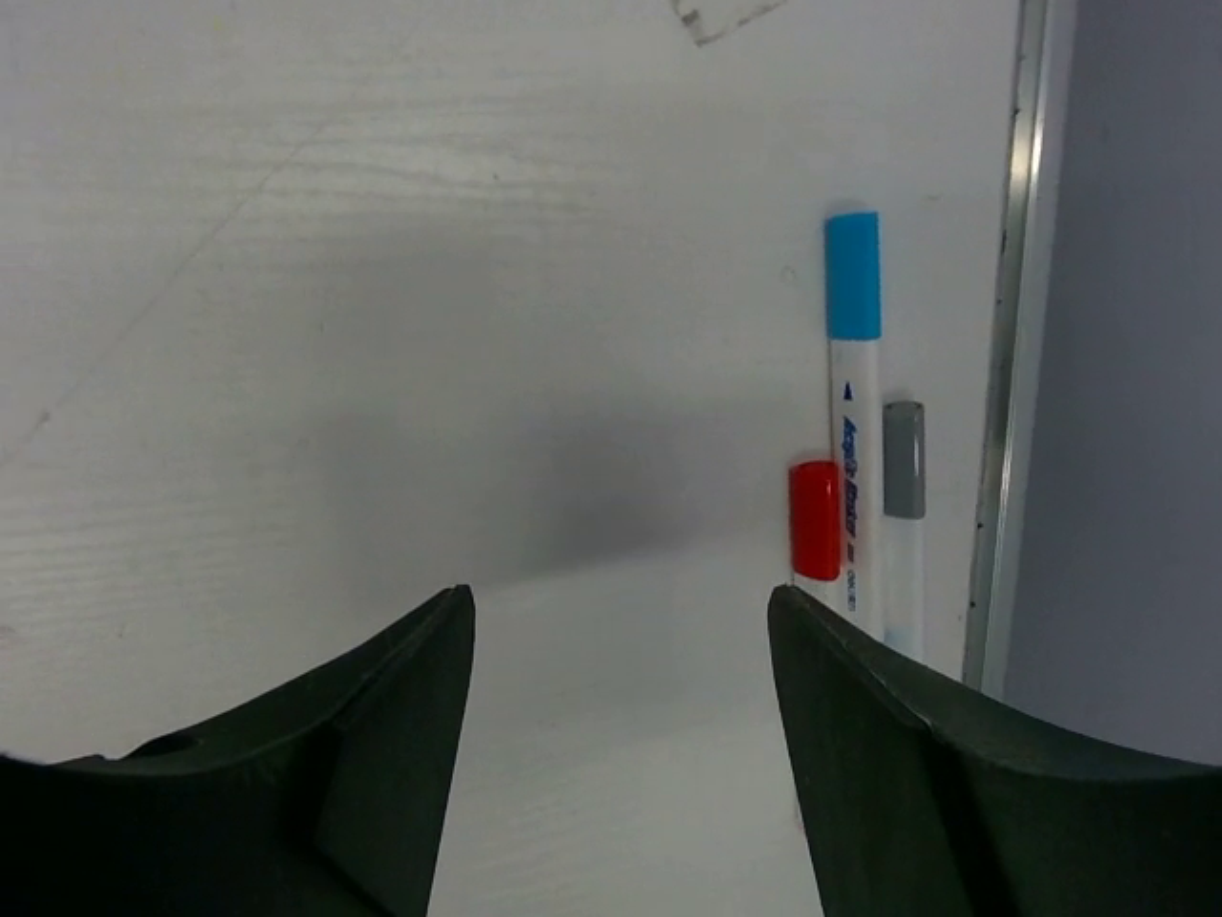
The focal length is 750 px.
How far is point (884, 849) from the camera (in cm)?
8.2
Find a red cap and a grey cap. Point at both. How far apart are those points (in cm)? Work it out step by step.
Red cap: at (812, 478), depth ≈ 19.9 cm
Grey cap: at (905, 415), depth ≈ 19.8 cm
Offset across the image ≈ 3.0 cm
Depth offset = 19.9 − 19.8 = 0.1 cm
Total distance = √(offset across the image² + depth offset²) = √(3.0² + 0.1²) = 3.0 cm
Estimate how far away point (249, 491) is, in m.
0.165
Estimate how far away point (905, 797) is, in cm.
7.6
